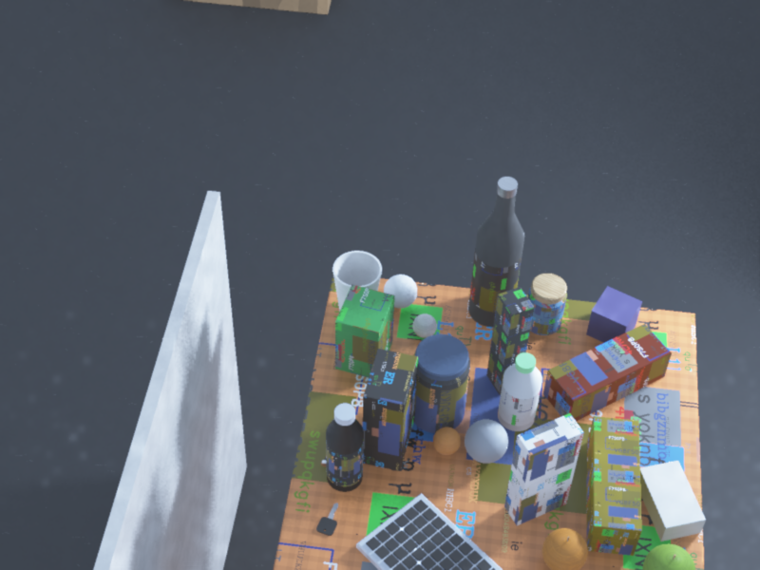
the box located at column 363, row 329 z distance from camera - 205 centimeters
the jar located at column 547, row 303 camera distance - 214 centimeters
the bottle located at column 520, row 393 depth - 200 centimeters
